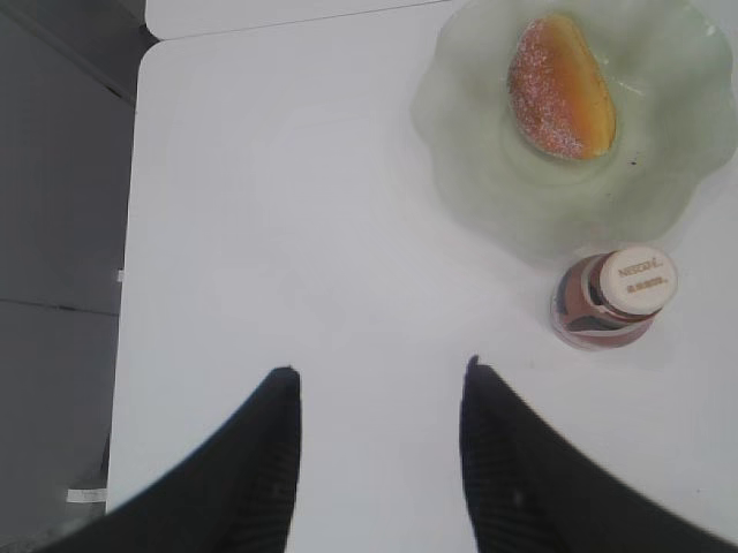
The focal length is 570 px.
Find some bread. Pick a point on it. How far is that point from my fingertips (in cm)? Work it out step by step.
Where the fingertips would meet: at (380, 407), depth ≈ 12.0 cm
Bread: at (559, 97), depth ≈ 39.5 cm
Ahead = object depth − fingertip depth = 39.5 − 12.0 = 27.5 cm
Right of the fingertips ≈ 12.9 cm
Down from the fingertips ≈ -14.3 cm
Straight-line distance = √(ahead² + right² + down²) = √(27.5² + 12.9² + (-14.3)²) = 33.6 cm
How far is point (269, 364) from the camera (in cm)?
47.0
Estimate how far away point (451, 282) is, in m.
0.45
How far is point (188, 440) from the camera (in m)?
0.47
